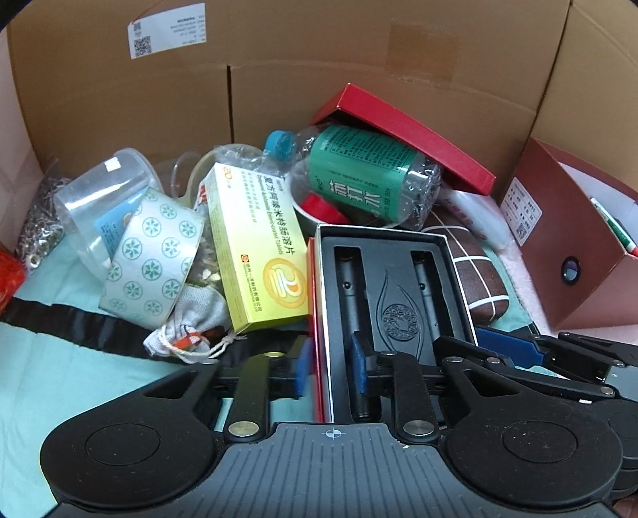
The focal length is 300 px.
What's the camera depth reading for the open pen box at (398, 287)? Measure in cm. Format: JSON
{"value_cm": 17.9}
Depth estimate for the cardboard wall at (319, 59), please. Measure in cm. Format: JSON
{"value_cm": 21.6}
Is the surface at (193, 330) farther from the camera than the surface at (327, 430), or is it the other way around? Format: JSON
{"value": "surface at (193, 330)"}
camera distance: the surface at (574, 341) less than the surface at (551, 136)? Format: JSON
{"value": true}
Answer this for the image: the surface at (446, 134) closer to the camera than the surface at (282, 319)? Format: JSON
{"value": false}
